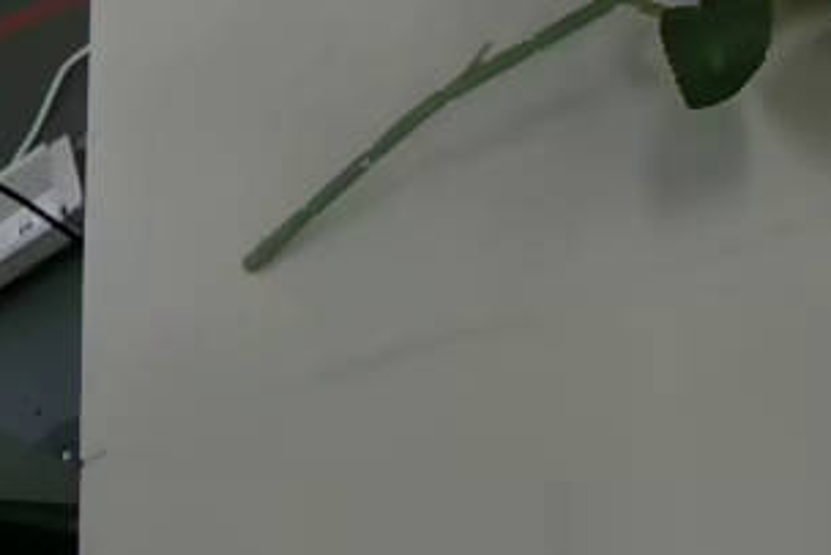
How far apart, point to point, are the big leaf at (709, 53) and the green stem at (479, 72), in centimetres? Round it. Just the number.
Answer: 10
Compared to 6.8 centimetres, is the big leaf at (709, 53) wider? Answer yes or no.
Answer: No.
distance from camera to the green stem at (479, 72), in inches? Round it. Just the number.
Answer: 15
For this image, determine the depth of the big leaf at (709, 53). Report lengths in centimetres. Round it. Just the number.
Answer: 30
